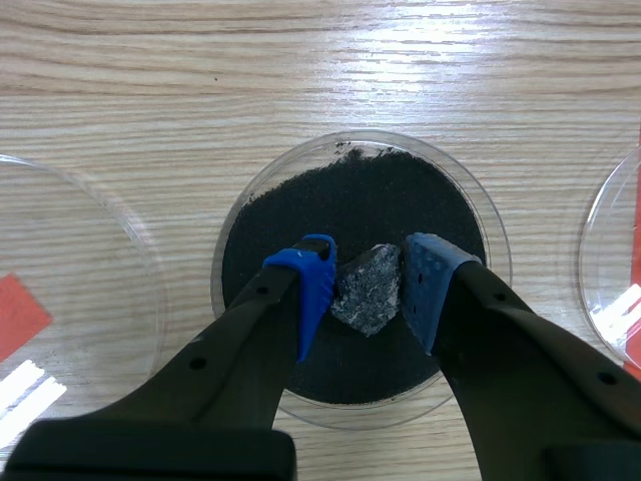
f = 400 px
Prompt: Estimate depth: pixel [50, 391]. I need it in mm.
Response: Approx. 130 millimeters

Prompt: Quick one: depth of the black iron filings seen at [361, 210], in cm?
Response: Approx. 13.4 centimeters

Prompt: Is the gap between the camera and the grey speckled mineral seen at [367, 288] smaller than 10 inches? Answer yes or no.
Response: Yes

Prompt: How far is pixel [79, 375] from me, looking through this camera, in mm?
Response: Approx. 131 millimeters

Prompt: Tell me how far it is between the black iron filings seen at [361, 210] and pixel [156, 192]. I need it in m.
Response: Approx. 0.068 meters

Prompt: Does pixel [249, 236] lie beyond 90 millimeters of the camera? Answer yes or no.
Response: Yes

